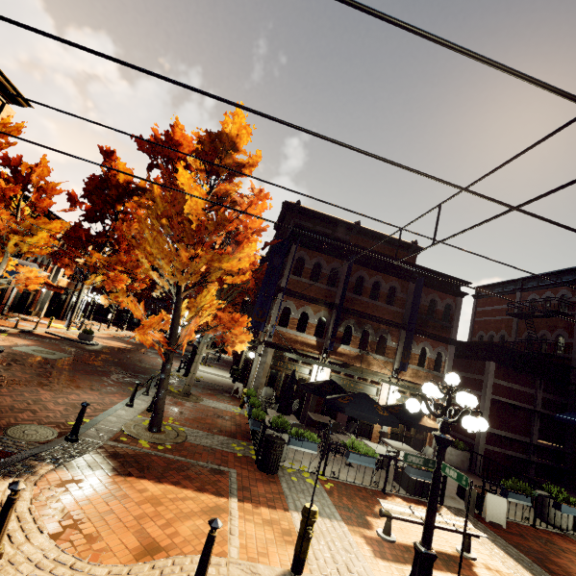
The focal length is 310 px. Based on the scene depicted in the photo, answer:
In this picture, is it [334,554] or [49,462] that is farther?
[49,462]

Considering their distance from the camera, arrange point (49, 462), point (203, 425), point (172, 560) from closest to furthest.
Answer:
point (172, 560)
point (49, 462)
point (203, 425)

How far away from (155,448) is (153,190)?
6881 millimetres

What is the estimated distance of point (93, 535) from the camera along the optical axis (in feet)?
15.3

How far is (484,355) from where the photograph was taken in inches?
657

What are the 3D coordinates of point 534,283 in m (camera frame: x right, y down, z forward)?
(16.74, -0.34, 21.07)

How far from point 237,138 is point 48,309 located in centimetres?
3145

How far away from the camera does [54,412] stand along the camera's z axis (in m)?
8.79

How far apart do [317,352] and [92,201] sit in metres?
24.9

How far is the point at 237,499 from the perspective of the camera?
6678mm

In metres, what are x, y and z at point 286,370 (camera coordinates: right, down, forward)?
(-0.11, 4.21, 15.73)

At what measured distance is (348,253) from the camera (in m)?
17.0

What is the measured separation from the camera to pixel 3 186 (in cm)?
1478

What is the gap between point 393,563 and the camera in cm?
599

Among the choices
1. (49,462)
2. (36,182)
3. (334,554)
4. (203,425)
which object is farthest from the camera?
(36,182)

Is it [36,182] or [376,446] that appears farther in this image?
[36,182]

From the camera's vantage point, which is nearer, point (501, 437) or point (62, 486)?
point (62, 486)

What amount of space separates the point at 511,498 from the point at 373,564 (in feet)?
22.8

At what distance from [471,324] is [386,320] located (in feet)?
42.7

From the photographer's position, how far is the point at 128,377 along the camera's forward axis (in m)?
15.6

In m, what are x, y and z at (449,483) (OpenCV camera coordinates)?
(6.45, 7.80, 12.42)

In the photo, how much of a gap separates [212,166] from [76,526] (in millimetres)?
9297

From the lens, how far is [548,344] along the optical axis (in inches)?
746
